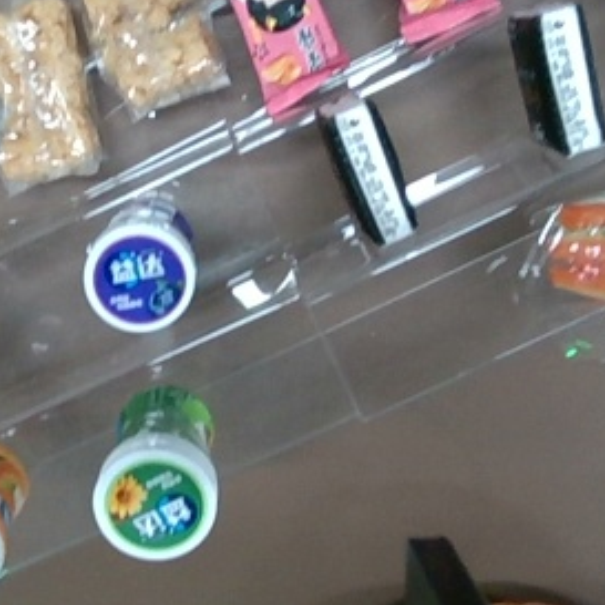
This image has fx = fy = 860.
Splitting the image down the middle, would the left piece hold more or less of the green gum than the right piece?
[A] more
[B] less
A
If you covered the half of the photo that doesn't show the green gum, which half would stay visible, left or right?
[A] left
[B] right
A
